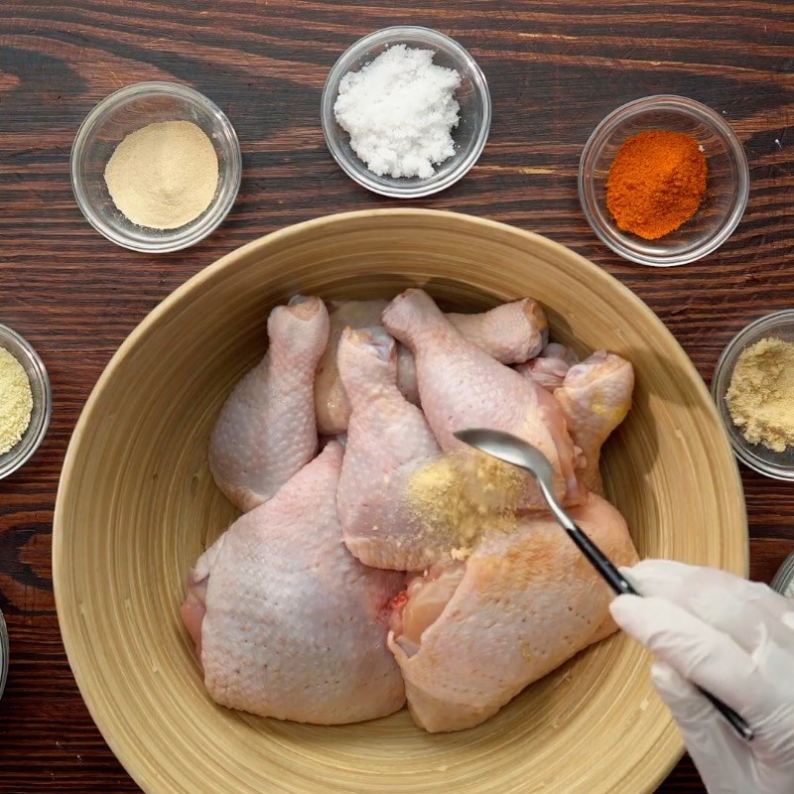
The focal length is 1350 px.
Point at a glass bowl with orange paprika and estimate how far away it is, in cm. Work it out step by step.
Pixel: (664, 181)
Edge pixels: (634, 260), (692, 99)
Size in pixels = √((692 − 634)² + (260 − 99)²) = 171 px
Real size ≈ 9.0 cm
Depth = focal length × real size ÷ size in pixels = 1350 × 9.0 ÷ 171 = 71.1 cm
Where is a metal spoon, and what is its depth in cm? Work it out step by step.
Pixel: (592, 553)
Edge pixels: (481, 428), (752, 737)
Size in pixels = √((752 − 481)² + (737 − 428)²) = 411 px
Real size ≈ 19.6 cm
Depth = focal length × real size ÷ size in pixels = 1350 × 19.6 ÷ 411 = 64.4 cm
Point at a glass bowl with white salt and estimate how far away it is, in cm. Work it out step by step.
Pixel: (405, 111)
Edge pixels: (393, 197), (419, 28)
Size in pixels = √((419 − 393)² + (197 − 28)²) = 171 px
Real size ≈ 8.9 cm
Depth = focal length × real size ÷ size in pixels = 1350 × 8.9 ÷ 171 = 70.3 cm
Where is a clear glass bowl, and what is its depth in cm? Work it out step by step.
Pixel: (463, 95)
Edge pixels: (348, 175), (469, 56)
Size in pixels = √((469 − 348)² + (175 − 56)²) = 170 px
Real size ≈ 8.9 cm
Depth = focal length × real size ÷ size in pixels = 1350 × 8.9 ÷ 170 = 70.7 cm
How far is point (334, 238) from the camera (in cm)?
66.4
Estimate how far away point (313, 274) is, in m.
0.686
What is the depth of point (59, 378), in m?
0.720
